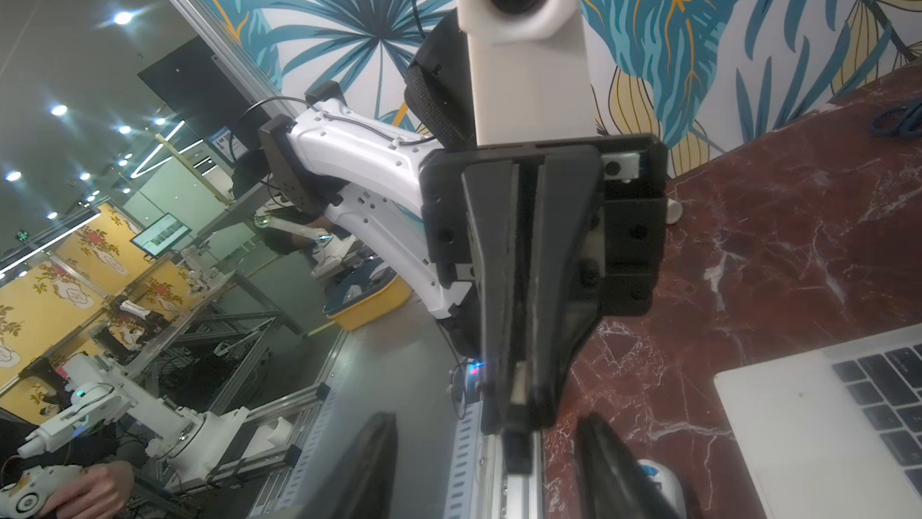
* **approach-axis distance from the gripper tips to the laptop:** 0.129 meters
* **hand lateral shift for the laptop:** 0.303 meters to the right
